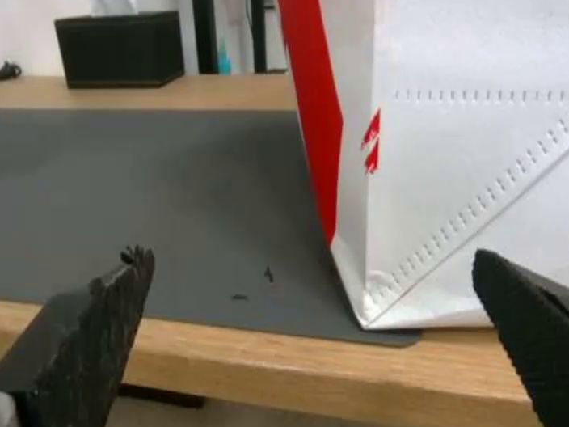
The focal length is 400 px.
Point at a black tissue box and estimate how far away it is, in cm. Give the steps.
Position in the image: (123, 50)
Endpoints: (61, 55), (181, 48)
Size in the image = sqrt((181 - 61)^2 + (55 - 48)^2) = 120 px
Physical size: about 22.7 cm
Distance from the camera = focal length * physical size / size in the image = 400 * 22.7 / 120 = 75.7 cm
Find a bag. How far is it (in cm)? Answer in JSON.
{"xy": [482, 108], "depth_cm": 18.1}
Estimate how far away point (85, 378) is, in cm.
9.1
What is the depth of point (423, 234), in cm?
20.3
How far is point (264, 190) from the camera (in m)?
0.374
